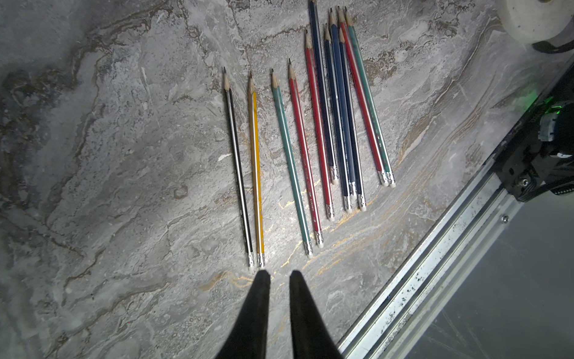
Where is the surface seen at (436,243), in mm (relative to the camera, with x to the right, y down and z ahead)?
(193, 77, 275)

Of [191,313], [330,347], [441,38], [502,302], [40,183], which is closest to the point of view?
[330,347]

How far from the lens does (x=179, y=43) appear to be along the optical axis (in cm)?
17.4

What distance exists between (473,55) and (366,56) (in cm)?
14.6

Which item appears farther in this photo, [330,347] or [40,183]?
[40,183]

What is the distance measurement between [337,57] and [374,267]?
229 mm

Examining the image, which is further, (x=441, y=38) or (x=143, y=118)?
(x=441, y=38)

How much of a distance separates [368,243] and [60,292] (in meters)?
0.31

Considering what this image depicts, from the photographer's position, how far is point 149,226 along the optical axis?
0.19 metres

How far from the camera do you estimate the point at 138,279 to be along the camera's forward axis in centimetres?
19.5

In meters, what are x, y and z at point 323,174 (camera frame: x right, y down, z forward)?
(0.039, -0.006, 0.220)

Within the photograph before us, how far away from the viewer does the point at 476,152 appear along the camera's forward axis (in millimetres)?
270

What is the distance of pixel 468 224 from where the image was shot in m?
0.28

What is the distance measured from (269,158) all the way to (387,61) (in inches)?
6.49

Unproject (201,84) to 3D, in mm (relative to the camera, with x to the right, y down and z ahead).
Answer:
(-79, -82, 183)

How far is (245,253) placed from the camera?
21.6cm

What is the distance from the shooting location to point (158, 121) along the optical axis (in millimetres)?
179

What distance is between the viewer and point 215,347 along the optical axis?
22.4 cm

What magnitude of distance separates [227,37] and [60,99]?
0.484 ft

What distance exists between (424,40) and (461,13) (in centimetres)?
5.9

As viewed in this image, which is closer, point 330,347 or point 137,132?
point 330,347

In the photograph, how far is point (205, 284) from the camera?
0.21m

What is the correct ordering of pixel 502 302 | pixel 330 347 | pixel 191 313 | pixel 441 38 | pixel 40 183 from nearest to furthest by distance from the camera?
1. pixel 330 347
2. pixel 40 183
3. pixel 191 313
4. pixel 441 38
5. pixel 502 302
